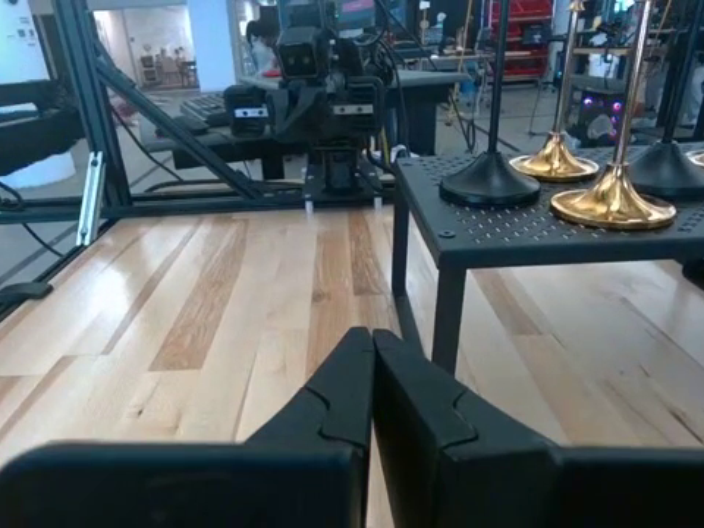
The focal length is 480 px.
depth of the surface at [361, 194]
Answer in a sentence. The distance between the lens and the surface at [361, 194] is 72.3 centimetres.
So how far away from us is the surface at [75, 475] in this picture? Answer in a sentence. Seen from the camera, the surface at [75, 475] lies at a depth of 3.4 centimetres.
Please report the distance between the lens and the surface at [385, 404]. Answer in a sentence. The camera is separated from the surface at [385, 404] by 8.5 centimetres.
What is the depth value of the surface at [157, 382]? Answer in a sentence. In this image, the depth of the surface at [157, 382] is roughly 36.7 centimetres.
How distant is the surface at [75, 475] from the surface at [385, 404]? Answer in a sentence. The Euclidean distance from the surface at [385, 404] to the surface at [75, 475] measures 5.8 centimetres.
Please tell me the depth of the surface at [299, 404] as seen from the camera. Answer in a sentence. The surface at [299, 404] is at a depth of 6.8 centimetres.
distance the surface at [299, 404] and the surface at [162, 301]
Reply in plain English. Straight-line distance, the surface at [299, 404] to the surface at [162, 301]: 45.6 centimetres.
